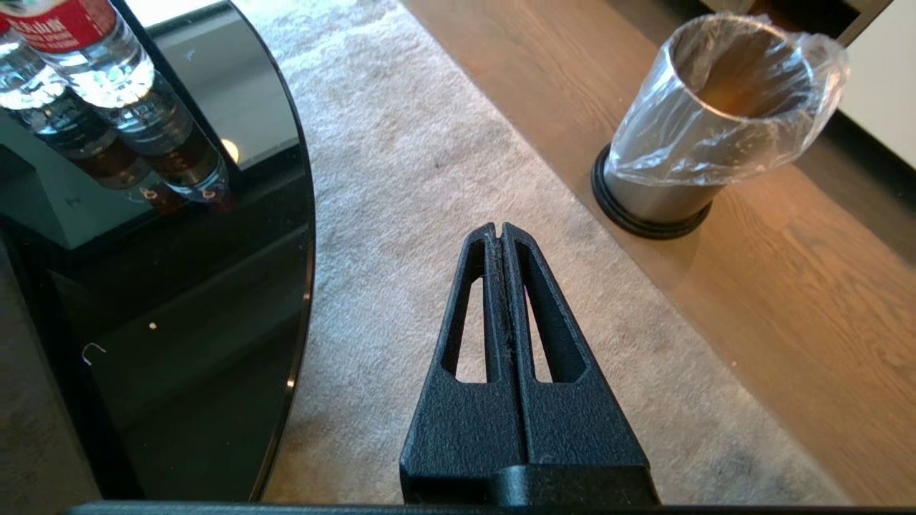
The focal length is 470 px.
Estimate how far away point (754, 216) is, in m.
0.886
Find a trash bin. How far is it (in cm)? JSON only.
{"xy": [764, 102], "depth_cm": 67.6}
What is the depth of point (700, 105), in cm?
58.7
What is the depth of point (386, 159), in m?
0.908
